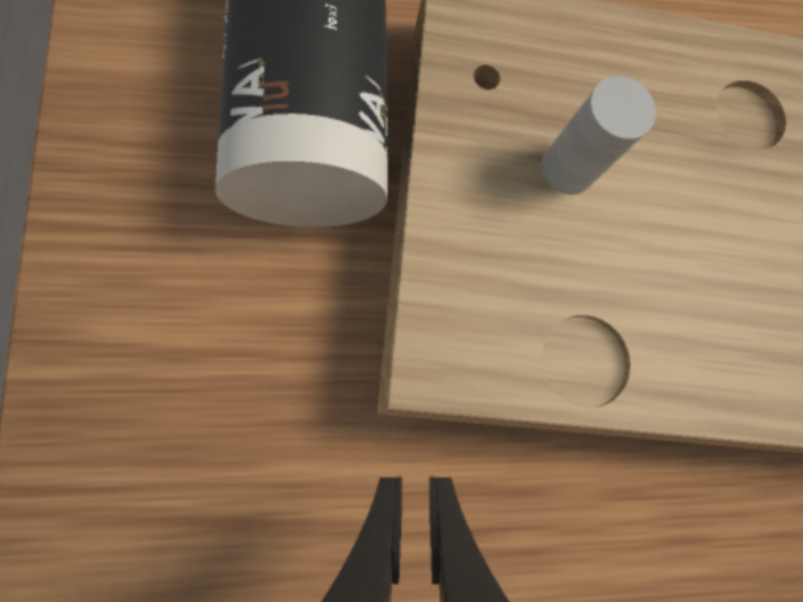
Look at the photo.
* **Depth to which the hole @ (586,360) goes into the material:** 0.4 centimetres
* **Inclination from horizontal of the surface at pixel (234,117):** 48 deg
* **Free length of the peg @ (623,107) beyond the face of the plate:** 4.1 centimetres
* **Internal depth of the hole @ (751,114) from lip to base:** 0.5 centimetres
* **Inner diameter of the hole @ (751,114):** 2.9 centimetres
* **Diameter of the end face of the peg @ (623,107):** 2.0 centimetres
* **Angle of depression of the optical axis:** 75 deg
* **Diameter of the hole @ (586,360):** 3.1 centimetres
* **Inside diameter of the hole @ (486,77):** 1.0 centimetres
